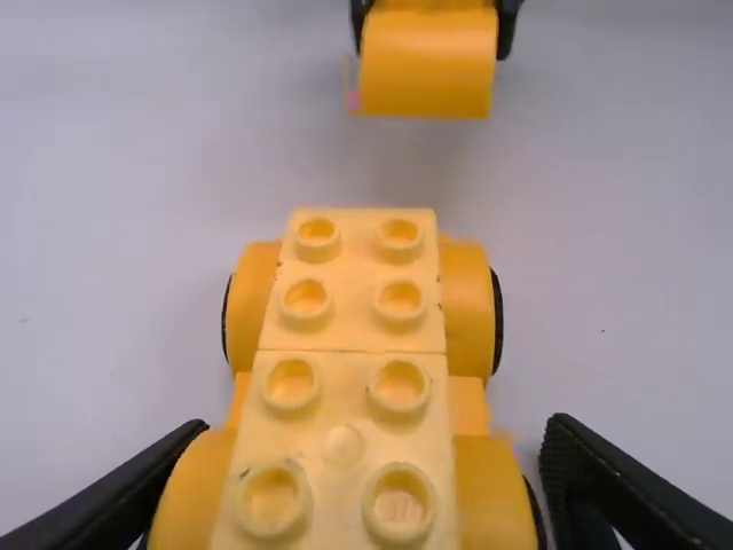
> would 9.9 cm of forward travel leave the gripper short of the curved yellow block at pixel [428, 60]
no
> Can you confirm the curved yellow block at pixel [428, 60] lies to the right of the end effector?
yes
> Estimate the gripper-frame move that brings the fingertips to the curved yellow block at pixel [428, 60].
1.2 cm to the right, then 7.3 cm up, then 5.0 cm forward
